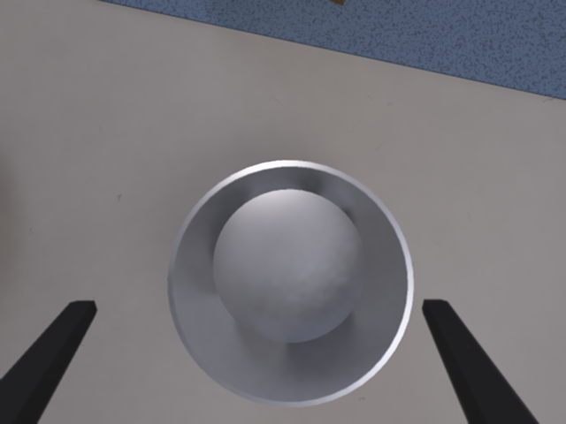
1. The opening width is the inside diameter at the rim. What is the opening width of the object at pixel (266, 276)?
About 8.8 centimeters
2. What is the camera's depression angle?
About 89 deg
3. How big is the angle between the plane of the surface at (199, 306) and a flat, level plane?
About 86 deg
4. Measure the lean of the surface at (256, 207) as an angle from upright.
About 90 deg
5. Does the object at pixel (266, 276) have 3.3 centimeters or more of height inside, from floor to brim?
Yes
